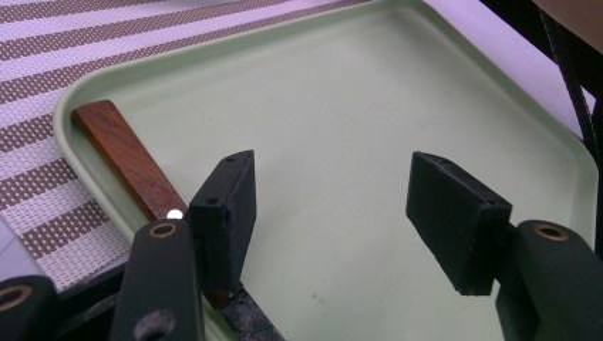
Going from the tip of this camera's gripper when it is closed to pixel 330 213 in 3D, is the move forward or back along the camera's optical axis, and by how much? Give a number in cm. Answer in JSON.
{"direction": "forward", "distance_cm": 5.1}

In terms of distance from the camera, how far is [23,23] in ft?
0.497

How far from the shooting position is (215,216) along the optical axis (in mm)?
72

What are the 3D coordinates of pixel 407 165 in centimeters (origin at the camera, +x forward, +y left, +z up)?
(20.8, -7.1, 0.4)

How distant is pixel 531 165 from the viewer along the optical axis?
27.5cm

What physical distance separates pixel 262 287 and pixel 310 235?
0.115 feet

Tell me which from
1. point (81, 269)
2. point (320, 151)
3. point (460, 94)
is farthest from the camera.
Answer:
point (460, 94)

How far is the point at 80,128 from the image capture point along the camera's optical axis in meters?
0.126

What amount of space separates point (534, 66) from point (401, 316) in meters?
0.444

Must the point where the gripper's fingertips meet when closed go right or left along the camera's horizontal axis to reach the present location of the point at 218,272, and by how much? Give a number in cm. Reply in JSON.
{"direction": "left", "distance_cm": 3.0}

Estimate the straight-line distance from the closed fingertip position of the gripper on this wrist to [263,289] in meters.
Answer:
0.057

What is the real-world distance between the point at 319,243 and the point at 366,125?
97mm

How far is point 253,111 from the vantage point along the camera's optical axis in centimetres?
17.7

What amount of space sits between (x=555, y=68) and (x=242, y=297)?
558mm

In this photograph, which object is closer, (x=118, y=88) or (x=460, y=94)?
(x=118, y=88)

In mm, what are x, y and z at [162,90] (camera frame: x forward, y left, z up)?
(160, 72, 42)

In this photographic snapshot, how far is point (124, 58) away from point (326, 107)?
0.120 m

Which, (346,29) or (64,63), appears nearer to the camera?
(64,63)

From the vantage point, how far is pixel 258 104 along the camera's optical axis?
181 millimetres

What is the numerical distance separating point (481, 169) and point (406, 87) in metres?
0.089

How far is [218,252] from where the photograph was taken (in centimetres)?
7.4

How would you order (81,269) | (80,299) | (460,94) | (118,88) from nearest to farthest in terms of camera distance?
(80,299), (81,269), (118,88), (460,94)

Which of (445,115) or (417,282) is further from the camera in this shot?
(445,115)

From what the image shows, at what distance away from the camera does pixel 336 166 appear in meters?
0.181

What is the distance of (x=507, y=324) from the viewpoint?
0.066 m

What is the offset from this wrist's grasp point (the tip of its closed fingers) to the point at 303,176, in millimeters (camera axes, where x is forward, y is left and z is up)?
(56, 9, -1)

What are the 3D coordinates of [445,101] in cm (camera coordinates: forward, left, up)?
(27.4, -12.8, 6.2)
